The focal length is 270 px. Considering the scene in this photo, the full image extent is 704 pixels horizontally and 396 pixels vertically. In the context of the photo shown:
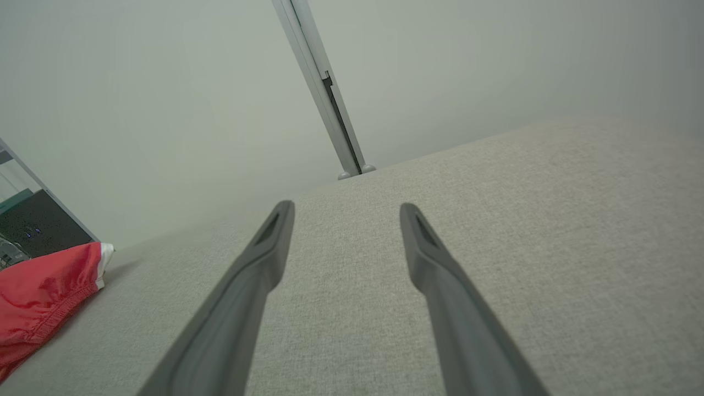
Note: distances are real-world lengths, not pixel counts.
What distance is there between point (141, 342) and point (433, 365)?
29.7 centimetres

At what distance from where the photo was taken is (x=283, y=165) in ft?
2.470

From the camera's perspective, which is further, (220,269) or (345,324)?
(220,269)

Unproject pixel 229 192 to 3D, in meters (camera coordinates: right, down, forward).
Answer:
(-0.363, -0.007, 0.818)

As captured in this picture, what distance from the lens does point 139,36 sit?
60.3 cm

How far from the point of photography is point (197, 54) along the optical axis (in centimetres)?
61.8

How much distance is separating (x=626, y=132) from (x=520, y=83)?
35.1 cm

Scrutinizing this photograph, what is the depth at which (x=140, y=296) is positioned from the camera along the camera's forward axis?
35.2cm

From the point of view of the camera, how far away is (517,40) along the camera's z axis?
550 millimetres

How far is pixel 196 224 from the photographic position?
0.508 metres

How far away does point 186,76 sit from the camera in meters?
0.645

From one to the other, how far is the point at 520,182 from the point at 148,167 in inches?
36.74

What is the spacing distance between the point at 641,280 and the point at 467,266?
0.352 feet

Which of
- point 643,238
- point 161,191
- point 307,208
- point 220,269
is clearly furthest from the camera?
point 161,191

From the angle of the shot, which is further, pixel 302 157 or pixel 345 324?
pixel 302 157

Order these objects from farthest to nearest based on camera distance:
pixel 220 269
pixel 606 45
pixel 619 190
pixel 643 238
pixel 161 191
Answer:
pixel 161 191
pixel 606 45
pixel 220 269
pixel 619 190
pixel 643 238

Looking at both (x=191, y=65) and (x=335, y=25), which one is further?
(x=191, y=65)

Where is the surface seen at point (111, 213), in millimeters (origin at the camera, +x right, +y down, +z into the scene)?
(-813, 63, 905)

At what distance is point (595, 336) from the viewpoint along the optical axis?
0.151 metres

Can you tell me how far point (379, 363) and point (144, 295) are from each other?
13.33 inches

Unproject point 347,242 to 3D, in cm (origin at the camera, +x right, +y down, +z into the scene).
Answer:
(-0.1, 5.1, 29.0)

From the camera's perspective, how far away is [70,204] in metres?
0.900

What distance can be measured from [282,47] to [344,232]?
1.610 ft
